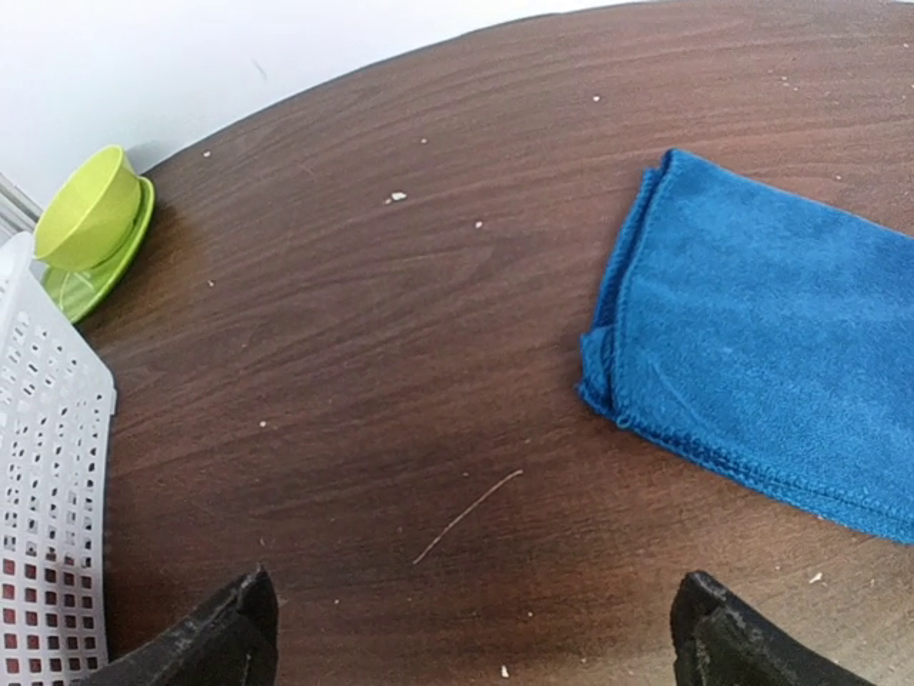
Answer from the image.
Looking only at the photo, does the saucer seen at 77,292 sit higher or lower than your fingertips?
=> The saucer seen at 77,292 is higher in the photo.
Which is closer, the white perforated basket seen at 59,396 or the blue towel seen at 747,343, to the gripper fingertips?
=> The blue towel, it's closer.
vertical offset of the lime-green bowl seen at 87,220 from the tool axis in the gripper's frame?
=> The up/down move of the end effector in its own frame that lines it up with the lime-green bowl seen at 87,220 is 6.9 cm up.
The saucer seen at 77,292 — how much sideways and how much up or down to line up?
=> Approximately 32.4 cm left and 1.1 cm up.
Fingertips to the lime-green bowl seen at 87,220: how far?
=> Around 35.0 cm to the lime-green bowl seen at 87,220.
